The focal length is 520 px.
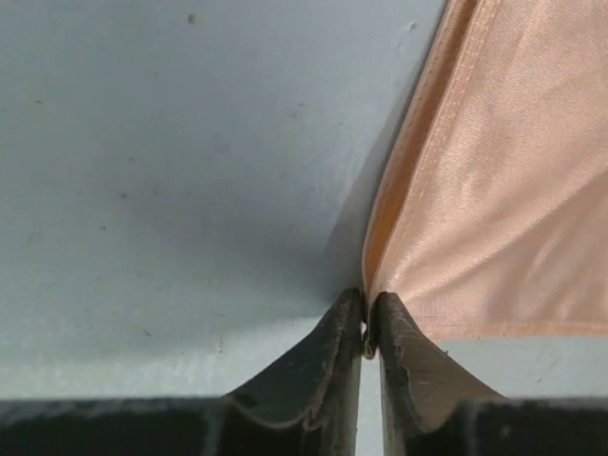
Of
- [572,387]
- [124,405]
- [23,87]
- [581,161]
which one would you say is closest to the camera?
[124,405]

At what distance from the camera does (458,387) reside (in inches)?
3.06

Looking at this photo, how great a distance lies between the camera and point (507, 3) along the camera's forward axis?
0.405ft

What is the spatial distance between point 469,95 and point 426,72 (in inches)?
0.62

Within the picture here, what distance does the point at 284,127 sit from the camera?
0.386 ft

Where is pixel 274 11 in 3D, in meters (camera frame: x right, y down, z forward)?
(-0.005, -0.043, 0.105)

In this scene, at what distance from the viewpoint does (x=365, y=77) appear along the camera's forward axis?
0.391 feet

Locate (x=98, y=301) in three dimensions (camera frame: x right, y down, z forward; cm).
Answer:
(-4.5, 1.6, 12.1)

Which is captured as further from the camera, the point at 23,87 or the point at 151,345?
the point at 151,345

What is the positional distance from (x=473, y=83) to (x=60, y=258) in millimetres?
104

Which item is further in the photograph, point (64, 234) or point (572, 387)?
point (572, 387)

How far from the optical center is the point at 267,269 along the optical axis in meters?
0.14

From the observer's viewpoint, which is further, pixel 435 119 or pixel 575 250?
pixel 575 250

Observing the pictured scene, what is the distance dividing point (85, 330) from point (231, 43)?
0.07 meters

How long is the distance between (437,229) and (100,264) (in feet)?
0.29

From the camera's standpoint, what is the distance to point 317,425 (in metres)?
0.07

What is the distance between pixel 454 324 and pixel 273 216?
84 millimetres

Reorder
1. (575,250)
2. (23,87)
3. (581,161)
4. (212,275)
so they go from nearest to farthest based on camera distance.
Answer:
1. (23,87)
2. (212,275)
3. (581,161)
4. (575,250)

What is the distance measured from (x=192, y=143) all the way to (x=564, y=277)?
0.493 ft

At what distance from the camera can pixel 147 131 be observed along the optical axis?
0.11m

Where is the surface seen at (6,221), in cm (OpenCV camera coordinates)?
(-5.5, -0.1, 10.6)

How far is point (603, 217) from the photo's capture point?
0.598 feet

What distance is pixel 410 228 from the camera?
144mm
